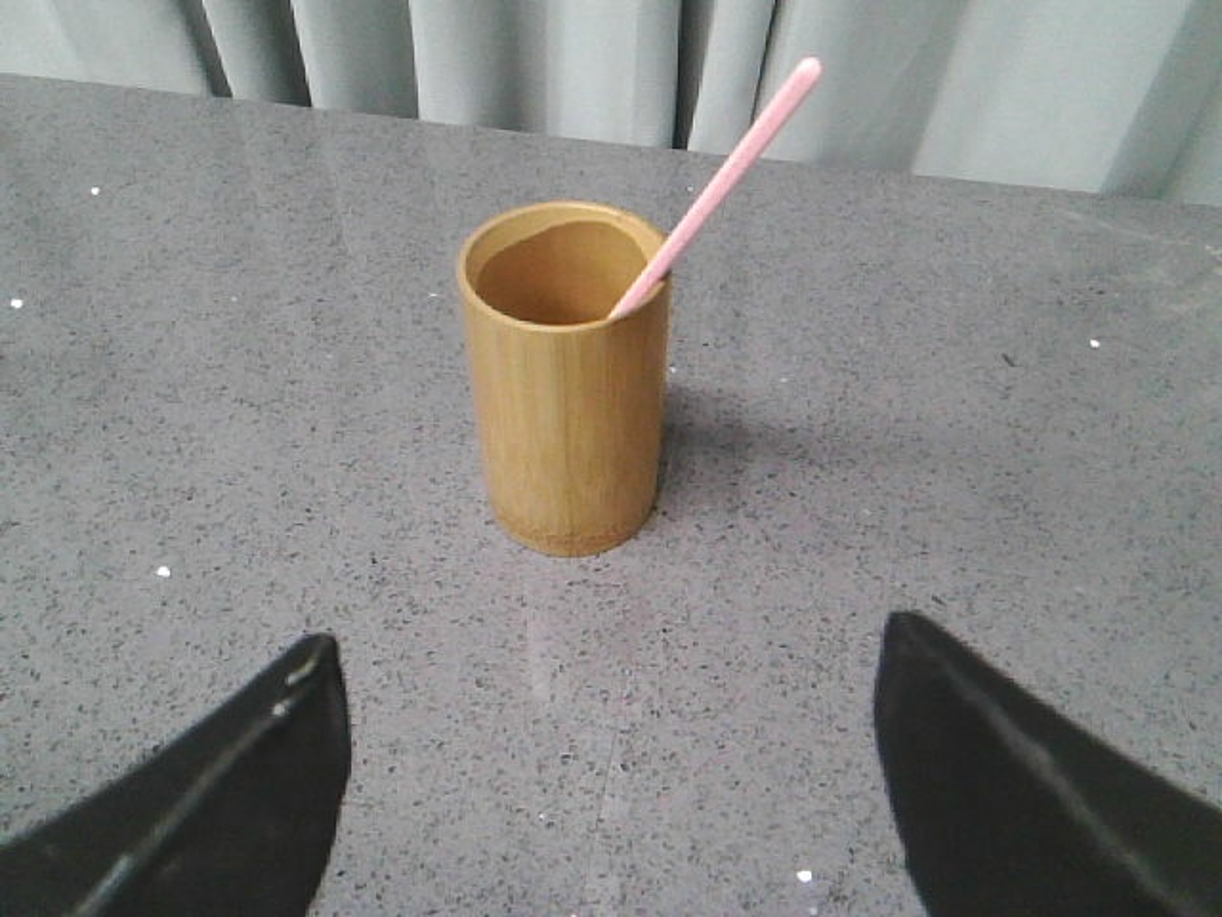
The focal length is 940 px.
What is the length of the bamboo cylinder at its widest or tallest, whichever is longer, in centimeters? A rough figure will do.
approximately 15 centimetres
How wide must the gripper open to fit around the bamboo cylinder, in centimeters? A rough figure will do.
approximately 7 centimetres
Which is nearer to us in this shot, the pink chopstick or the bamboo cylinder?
the pink chopstick
